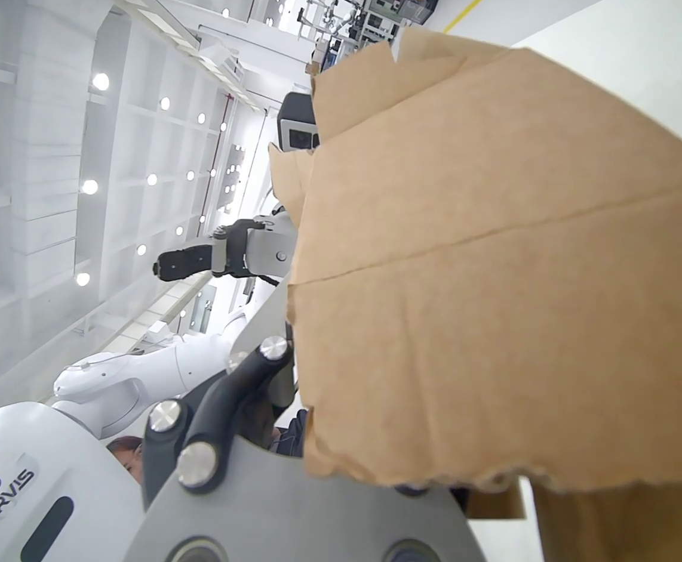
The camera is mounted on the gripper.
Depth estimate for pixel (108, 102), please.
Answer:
It's 3.86 m away.
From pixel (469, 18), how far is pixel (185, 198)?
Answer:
Looks like 6.44 m.
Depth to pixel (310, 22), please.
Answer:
Pixel (310, 22) sits about 4.97 m away.
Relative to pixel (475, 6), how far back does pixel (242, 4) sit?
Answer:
Pixel (242, 4) sits 3.12 m further back.
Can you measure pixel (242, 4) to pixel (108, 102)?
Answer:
Close to 3.53 m.
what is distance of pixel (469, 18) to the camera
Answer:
Approximately 2.06 m.
